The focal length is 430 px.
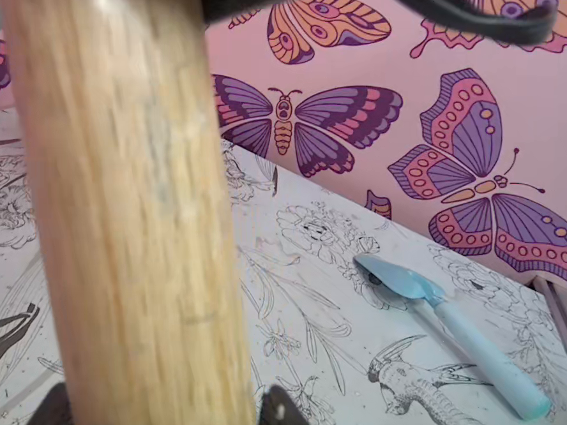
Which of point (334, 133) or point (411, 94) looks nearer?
point (411, 94)

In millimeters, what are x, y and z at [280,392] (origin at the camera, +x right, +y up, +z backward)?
(-2, -34, -94)

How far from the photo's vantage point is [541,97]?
626mm

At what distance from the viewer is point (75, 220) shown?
57mm

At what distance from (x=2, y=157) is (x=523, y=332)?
2.023 feet

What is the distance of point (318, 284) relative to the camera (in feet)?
1.611

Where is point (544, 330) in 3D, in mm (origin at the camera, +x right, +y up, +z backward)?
(281, -120, -601)

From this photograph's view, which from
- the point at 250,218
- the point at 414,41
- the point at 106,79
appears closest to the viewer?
the point at 106,79

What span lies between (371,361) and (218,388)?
0.376m

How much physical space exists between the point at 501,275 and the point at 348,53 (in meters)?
0.347

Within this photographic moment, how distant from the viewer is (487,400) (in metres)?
0.453

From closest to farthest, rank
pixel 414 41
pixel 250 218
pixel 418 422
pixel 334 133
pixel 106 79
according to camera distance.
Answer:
1. pixel 106 79
2. pixel 418 422
3. pixel 250 218
4. pixel 414 41
5. pixel 334 133

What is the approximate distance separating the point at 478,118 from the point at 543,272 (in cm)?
22.0

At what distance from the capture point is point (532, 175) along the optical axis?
0.666m

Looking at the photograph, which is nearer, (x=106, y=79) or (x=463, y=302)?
(x=106, y=79)

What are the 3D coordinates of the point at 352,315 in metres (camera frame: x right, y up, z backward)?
(0.060, -0.093, -0.471)

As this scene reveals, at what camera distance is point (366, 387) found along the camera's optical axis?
0.399 metres

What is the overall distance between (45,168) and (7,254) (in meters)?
0.344

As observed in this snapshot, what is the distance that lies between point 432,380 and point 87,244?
0.431m

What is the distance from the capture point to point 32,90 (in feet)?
0.170

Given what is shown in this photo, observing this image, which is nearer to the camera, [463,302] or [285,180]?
[463,302]

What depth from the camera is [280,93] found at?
70.6 centimetres

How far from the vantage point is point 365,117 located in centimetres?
68.9
